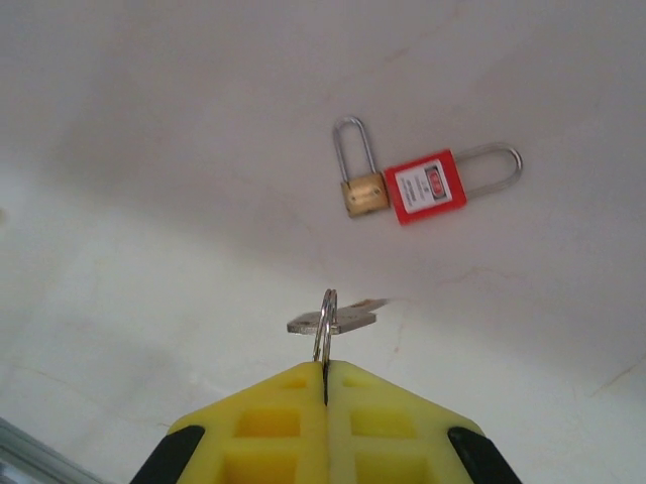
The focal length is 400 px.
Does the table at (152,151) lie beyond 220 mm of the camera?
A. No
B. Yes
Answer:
B
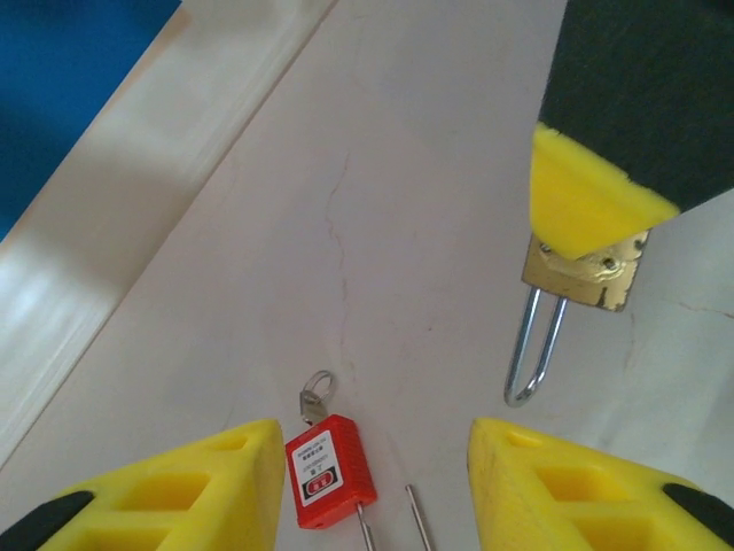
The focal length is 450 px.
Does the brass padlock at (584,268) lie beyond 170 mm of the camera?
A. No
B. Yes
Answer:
A
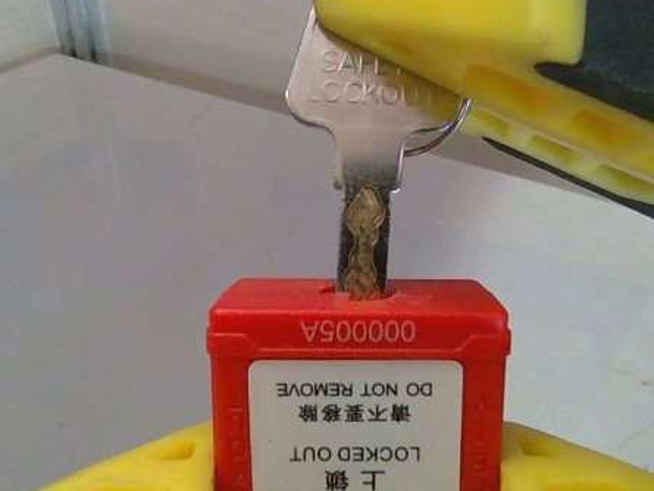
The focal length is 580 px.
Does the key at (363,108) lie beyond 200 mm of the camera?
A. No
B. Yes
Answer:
A
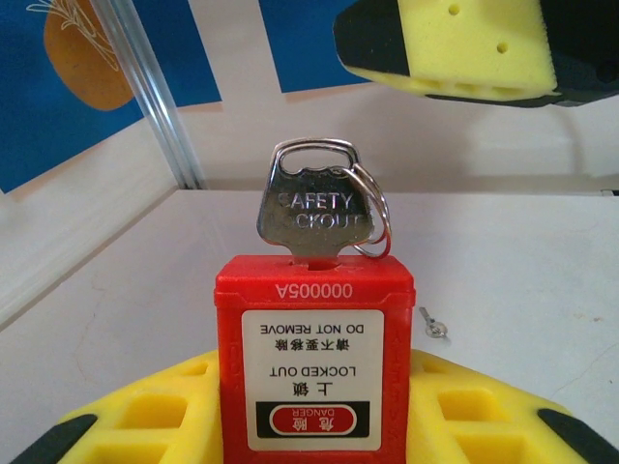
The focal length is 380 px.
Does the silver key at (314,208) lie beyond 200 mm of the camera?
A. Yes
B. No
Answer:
B
